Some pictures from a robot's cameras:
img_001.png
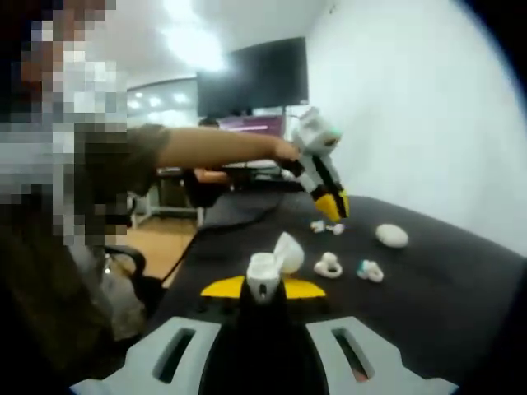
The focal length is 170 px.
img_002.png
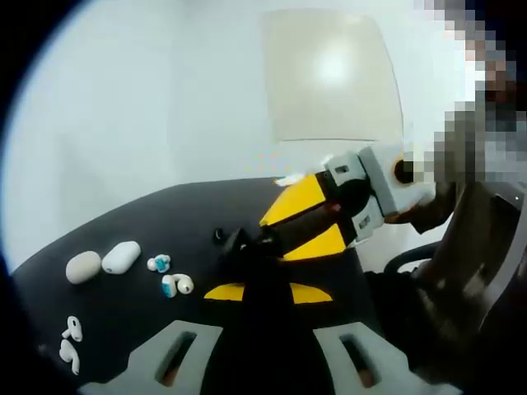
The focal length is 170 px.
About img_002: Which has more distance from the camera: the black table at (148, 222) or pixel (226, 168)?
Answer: It would be pixel (226, 168).
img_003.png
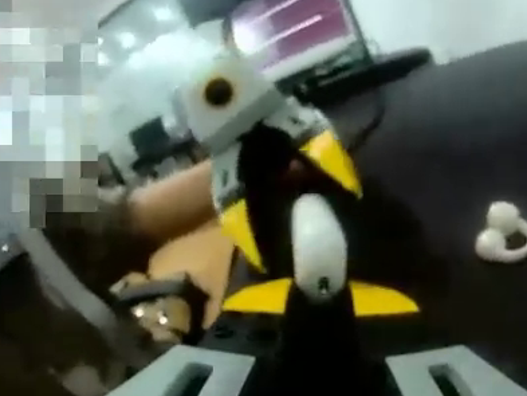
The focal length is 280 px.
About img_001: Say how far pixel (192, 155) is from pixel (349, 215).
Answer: About 14.8 in apart.
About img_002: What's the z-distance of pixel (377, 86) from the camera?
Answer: The camera is 21.5 in from pixel (377, 86).
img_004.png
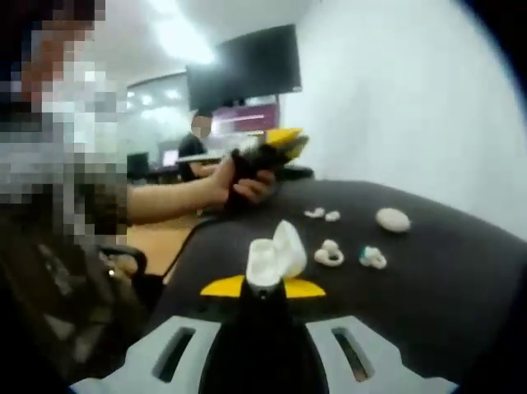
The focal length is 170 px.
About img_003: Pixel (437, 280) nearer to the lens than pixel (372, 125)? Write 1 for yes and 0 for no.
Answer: 1
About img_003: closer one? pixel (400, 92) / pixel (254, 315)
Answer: Closer: pixel (254, 315)
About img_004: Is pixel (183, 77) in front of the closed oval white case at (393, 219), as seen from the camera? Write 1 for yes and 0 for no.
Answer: 0
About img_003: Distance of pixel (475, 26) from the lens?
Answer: Depth: 22.8 in.
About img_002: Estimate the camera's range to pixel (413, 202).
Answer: Close to 5.0 in.
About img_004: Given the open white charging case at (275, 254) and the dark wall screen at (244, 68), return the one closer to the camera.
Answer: The open white charging case, by the look of it.
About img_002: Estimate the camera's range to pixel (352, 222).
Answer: About 4.9 in.
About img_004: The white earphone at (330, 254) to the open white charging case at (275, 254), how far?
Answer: ~3.0 in
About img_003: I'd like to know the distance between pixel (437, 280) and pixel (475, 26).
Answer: Estimated: 36.8 in.
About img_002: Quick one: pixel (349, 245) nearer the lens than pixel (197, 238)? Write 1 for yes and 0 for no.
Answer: 1
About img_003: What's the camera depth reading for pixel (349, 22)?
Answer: The camera is 21.0 in from pixel (349, 22).
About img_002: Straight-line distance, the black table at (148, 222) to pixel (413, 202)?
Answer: approx 16.4 in
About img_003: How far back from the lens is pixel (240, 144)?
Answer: Depth: 8.8 in.
